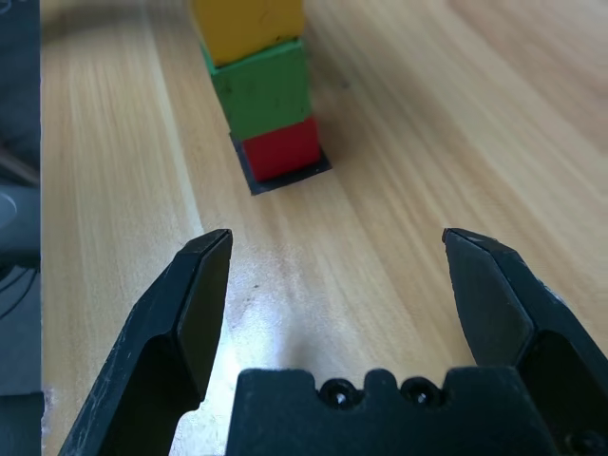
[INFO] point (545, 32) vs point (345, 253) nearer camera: Point (345, 253)
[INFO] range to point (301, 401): 59 mm
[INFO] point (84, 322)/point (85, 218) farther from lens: Point (85, 218)
